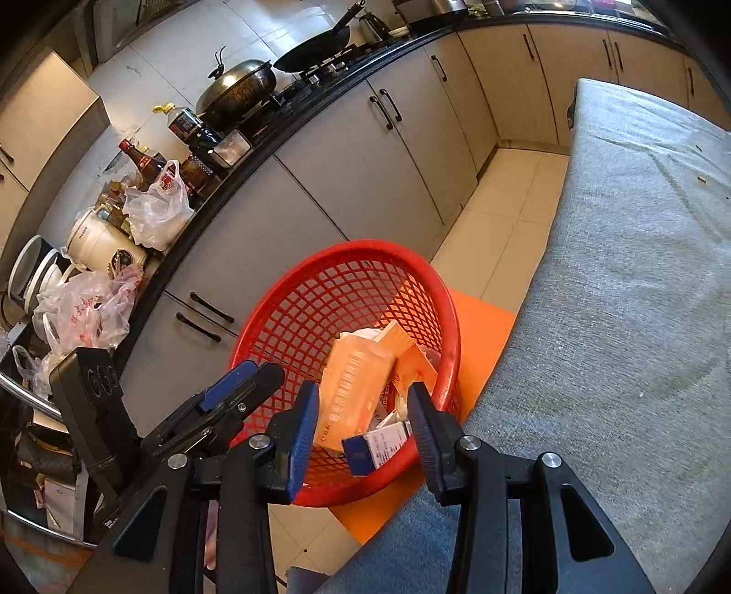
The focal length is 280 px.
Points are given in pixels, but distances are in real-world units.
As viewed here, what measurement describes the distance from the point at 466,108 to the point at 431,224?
1.997ft

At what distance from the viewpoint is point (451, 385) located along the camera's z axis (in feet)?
0.445

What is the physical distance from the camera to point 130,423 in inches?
5.80

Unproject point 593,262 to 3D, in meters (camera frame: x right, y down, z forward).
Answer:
(0.139, -0.032, 0.122)

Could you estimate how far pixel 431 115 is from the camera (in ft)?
2.696

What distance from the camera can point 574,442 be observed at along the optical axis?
0.298 feet

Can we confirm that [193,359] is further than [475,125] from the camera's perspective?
No

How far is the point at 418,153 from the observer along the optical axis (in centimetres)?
85.2

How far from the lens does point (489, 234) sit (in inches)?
40.87

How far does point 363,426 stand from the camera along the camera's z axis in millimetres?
233

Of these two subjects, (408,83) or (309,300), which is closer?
(309,300)

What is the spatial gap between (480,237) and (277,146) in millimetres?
863

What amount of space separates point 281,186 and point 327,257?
0.456 m

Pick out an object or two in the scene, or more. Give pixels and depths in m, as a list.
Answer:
- orange mat (480,329): 0.316 m
- blue box (370,448): 0.190 m
- orange box (352,389): 0.245 m

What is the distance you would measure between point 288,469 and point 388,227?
0.886 meters

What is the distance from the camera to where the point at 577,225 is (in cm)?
13.6

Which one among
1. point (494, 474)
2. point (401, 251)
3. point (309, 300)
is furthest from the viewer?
point (309, 300)

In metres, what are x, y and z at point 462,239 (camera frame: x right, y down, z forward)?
(0.431, -0.322, 1.096)
